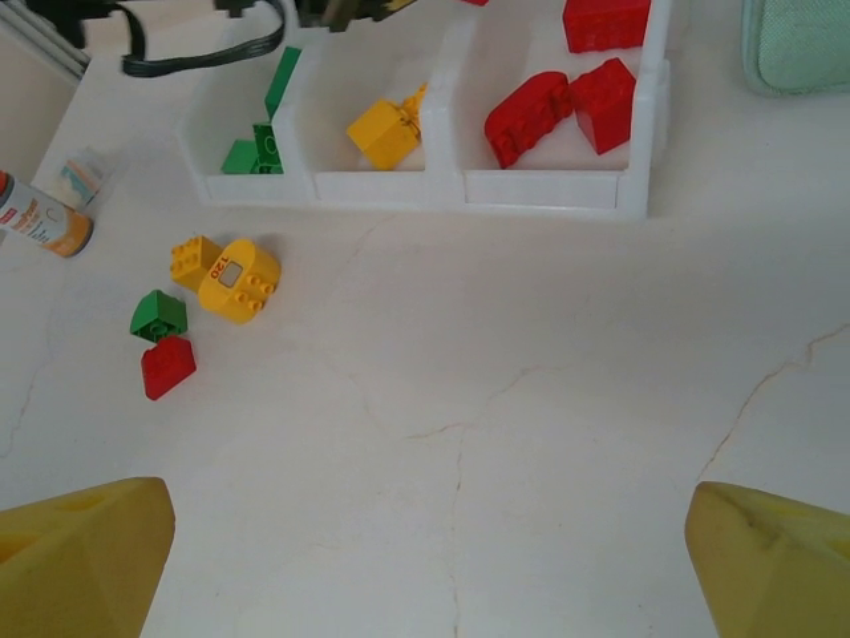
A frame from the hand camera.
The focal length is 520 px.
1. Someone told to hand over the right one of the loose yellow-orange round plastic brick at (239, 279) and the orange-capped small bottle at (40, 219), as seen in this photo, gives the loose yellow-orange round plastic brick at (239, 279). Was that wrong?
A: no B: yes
A
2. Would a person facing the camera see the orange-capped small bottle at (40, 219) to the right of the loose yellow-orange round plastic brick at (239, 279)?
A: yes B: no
A
